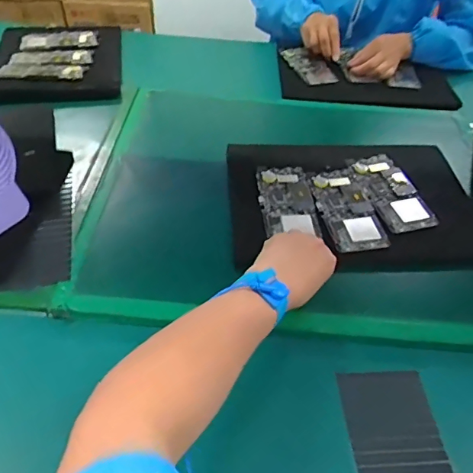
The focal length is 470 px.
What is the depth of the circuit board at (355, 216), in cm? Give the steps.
Edge pixels: (329, 172), (365, 251)
Actual size ≈ 12.0 cm
Size in pixels = √((365 − 329)² + (251 − 172)²) = 87 px
Depth = focal length × actual size ÷ size in pixels = 470 × 12.0 ÷ 87 = 64.8 cm
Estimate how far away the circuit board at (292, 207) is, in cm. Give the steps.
Edge pixels: (287, 167), (287, 232)
Actual size ≈ 8.8 cm
Size in pixels = 232 − 167 = 65 px
Depth = focal length × actual size ÷ size in pixels = 470 × 8.8 ÷ 65 = 63.6 cm
